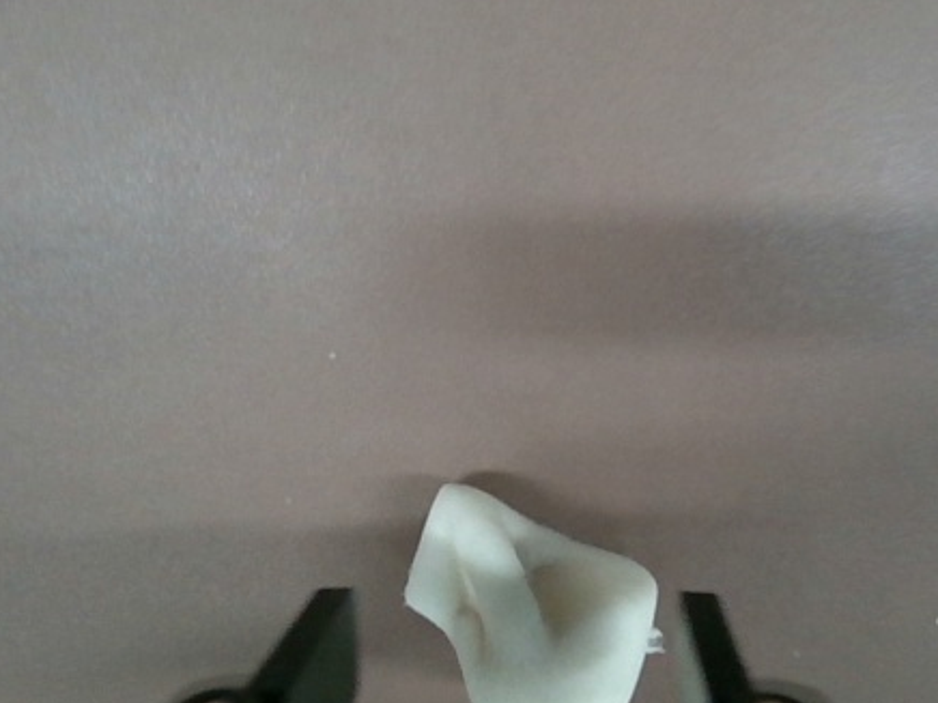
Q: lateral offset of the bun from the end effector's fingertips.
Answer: right 2mm
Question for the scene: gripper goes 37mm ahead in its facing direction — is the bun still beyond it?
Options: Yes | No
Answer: No
